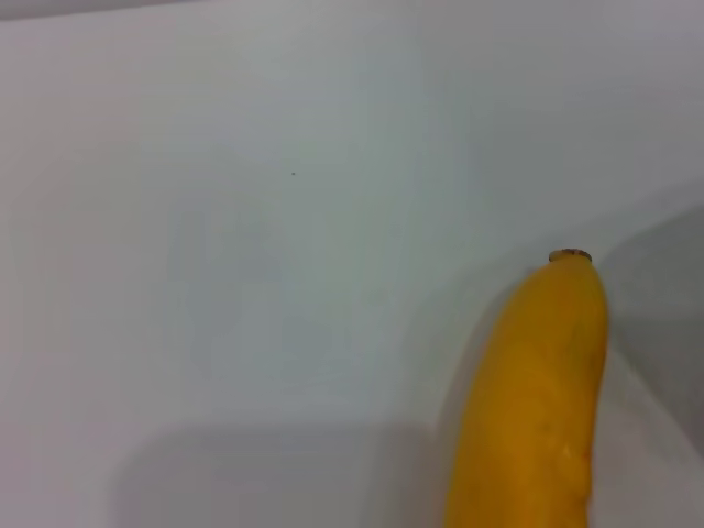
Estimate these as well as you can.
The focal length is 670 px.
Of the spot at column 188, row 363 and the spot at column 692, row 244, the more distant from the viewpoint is the spot at column 692, row 244.
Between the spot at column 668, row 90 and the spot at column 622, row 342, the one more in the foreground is the spot at column 622, row 342.
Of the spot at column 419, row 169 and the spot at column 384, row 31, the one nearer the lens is the spot at column 419, row 169.
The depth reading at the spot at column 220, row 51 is 33.5 centimetres.
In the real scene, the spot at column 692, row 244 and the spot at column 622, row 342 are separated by 6.2 centimetres, point to point.
